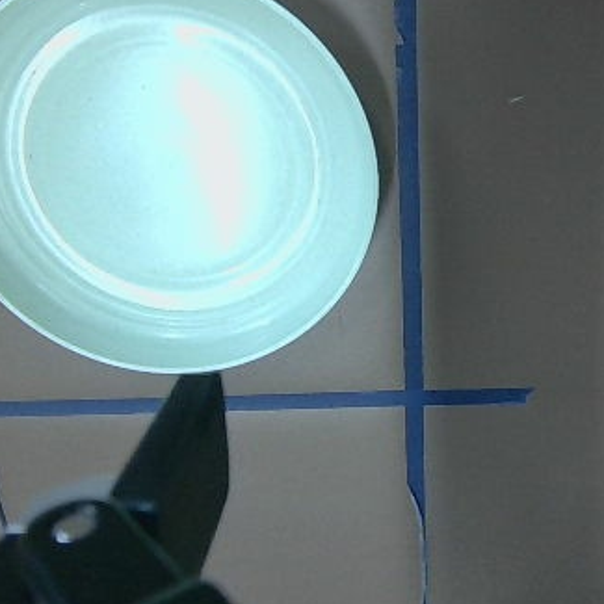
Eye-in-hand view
What forward advance puts the fingertips level with the plate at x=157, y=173? Report lengths in m. Round it.
=> Looks like 0.25 m.
how much left or right till im lined up with the plate
Report lengths in m. Round it.
=> Best guess: 0.14 m to the left.
